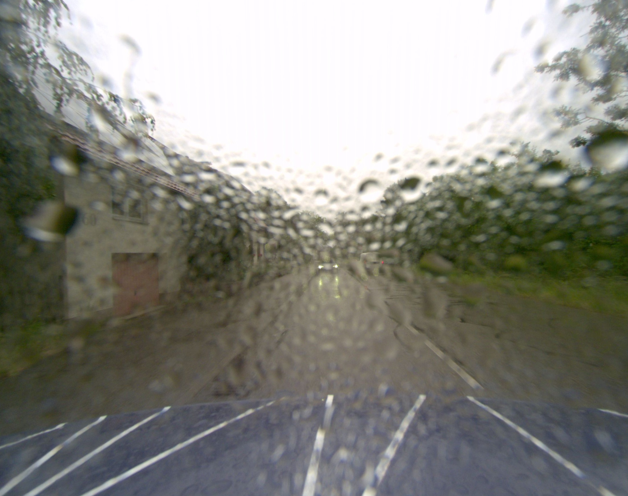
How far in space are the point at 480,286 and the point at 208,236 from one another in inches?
442

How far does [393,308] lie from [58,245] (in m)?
8.44

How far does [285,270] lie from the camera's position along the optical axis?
2239 centimetres

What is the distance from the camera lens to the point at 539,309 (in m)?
7.66

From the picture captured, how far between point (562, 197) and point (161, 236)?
15.4 metres

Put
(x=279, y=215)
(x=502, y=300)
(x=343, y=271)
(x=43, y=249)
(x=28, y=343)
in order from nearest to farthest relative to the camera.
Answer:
(x=28, y=343), (x=43, y=249), (x=502, y=300), (x=343, y=271), (x=279, y=215)

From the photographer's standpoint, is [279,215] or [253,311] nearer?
[253,311]

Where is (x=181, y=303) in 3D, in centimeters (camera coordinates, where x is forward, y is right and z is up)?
(1088, -508, -217)

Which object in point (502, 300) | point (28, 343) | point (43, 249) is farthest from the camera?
point (502, 300)

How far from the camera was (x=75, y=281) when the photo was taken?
6676 mm

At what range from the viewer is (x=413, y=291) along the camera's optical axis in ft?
37.7

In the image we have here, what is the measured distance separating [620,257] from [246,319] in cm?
1156

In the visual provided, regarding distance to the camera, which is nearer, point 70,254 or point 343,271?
point 70,254

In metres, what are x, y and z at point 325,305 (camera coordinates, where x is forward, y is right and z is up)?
(9.25, 0.44, -1.98)

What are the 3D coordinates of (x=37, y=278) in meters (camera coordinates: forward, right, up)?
(6.41, -6.05, -0.69)

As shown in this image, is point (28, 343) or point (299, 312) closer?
point (28, 343)

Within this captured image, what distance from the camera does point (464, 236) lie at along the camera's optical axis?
54.8 feet

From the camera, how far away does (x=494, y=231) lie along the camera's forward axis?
13090 mm

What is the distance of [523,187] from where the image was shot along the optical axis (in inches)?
482

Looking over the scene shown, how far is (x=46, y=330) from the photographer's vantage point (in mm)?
6047

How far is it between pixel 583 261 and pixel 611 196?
238 cm

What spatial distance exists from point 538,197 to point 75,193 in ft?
50.9

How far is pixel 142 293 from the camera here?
935 centimetres
